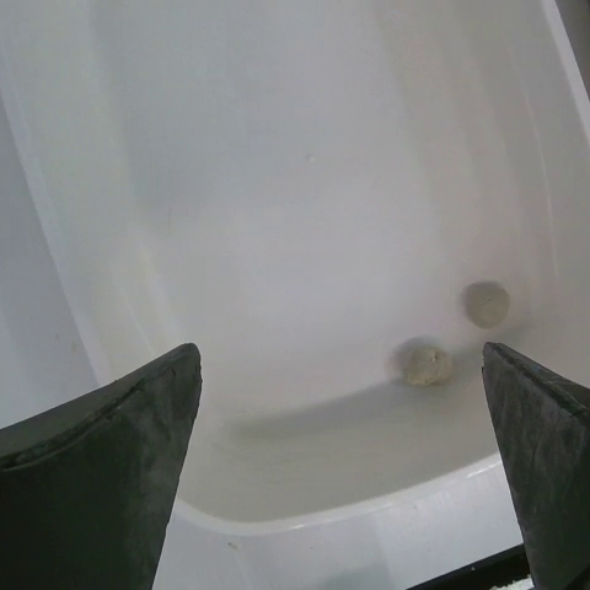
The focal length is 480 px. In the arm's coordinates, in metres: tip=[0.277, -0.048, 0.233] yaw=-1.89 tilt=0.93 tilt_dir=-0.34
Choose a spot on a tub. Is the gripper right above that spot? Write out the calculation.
Tub: pixel (277, 184)
Where the gripper would land: (335, 335)
Error right in the image ≈ -0.044 m
Error up in the image ≈ 0.115 m
Image right, in the arm's axes = (cos(yaw), sin(yaw)) = (cos(-1.89), sin(-1.89)) = (-0.314, -0.949)
Image up, in the arm's axes = (-sin(yaw), cos(yaw)) = (0.949, -0.314)
Move = error right × image right + error up × image up = -0.044 × (-0.314, -0.949) + 0.115 × (0.949, -0.314) = (0.123, 0.006) m
Goal = tip + move = (0.277, -0.048) + (0.123, 0.006) = (0.400, -0.042) m
Length of the move = √(0.123² + 0.006²) = 0.123 m
Lined up (within 0.02 m)? 0.123 ≥ 0.02, so no
